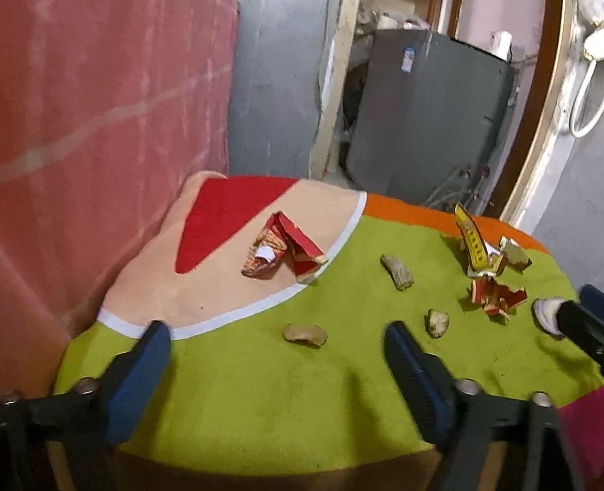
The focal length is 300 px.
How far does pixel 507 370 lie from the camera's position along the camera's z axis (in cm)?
16.6

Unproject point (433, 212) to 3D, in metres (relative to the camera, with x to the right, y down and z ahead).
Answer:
(0.163, -0.041, 0.341)

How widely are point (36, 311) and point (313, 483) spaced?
14.1 centimetres

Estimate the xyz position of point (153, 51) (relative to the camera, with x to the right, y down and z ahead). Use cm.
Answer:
(-9.9, -13.6, 15.5)

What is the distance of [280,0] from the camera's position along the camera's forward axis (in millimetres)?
446

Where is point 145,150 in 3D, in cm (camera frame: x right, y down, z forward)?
(-11.4, -7.1, 19.0)

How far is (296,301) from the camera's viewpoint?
0.586 feet

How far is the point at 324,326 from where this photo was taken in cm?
17.0

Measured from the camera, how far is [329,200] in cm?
29.3

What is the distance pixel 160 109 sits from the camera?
0.647 ft

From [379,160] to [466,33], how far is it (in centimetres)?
104.2

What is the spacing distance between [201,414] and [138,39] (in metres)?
0.209

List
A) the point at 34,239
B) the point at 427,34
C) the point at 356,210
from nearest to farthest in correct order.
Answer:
the point at 34,239 < the point at 356,210 < the point at 427,34

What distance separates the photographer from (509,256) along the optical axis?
0.921ft

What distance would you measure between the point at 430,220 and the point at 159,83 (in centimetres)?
30.2

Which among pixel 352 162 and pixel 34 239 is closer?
pixel 34 239

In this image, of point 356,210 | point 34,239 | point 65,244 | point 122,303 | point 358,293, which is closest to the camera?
point 34,239

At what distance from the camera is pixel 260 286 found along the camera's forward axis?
0.178 m

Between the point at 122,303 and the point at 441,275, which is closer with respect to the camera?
the point at 122,303

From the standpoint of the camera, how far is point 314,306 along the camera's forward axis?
182mm

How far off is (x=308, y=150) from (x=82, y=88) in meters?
0.601

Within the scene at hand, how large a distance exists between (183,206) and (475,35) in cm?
174.3

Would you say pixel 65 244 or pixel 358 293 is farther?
pixel 358 293
